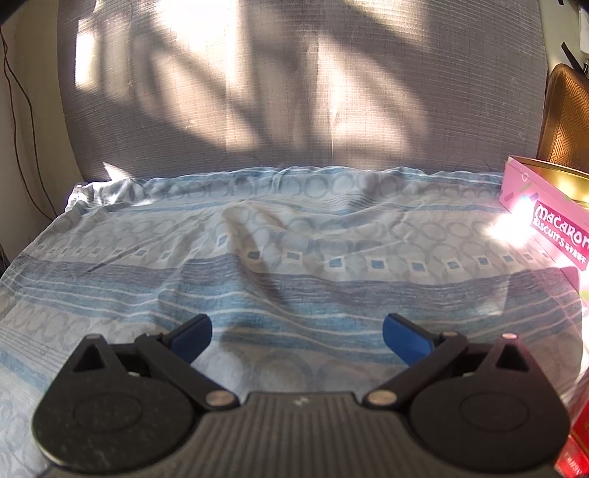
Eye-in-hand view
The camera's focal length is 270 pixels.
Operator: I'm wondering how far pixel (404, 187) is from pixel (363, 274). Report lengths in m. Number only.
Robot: 0.179
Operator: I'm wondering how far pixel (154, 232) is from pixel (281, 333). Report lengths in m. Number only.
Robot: 0.207
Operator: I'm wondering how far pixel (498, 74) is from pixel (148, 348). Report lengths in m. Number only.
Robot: 0.469
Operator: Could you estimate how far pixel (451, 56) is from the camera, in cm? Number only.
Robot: 24.8
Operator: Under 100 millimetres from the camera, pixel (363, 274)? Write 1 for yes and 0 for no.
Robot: 0
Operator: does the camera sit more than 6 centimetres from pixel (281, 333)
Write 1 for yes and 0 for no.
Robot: 1
